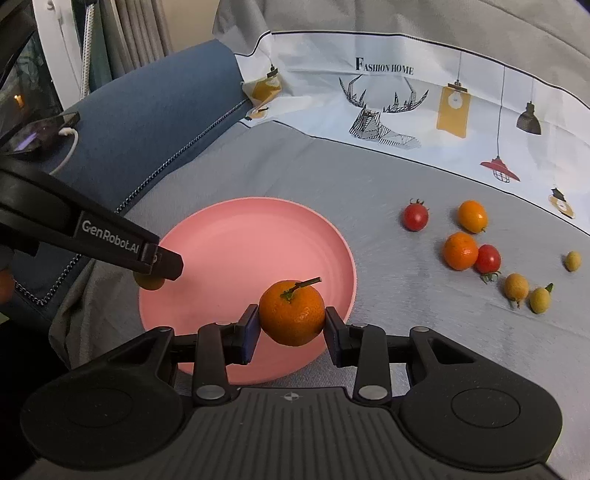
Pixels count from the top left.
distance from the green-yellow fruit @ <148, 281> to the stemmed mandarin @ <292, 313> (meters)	0.11
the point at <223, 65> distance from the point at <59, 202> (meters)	0.48
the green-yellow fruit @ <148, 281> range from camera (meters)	0.17
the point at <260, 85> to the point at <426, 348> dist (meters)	0.56
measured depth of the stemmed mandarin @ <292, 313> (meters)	0.12
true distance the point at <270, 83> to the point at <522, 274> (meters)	0.54
